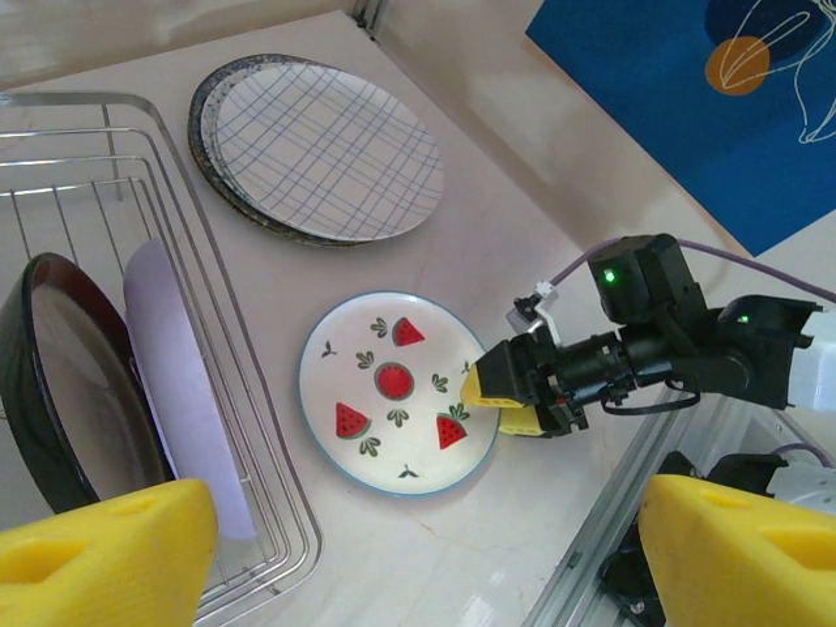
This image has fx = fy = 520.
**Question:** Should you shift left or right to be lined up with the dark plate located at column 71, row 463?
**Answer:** It's left for the dark plate located at column 71, row 463.

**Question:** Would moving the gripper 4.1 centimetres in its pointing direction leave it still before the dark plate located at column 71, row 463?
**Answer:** Yep

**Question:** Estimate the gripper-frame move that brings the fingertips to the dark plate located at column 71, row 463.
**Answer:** You'd move 15.0 centimetres left, 8.0 centimetres down and 9.7 centimetres forward.

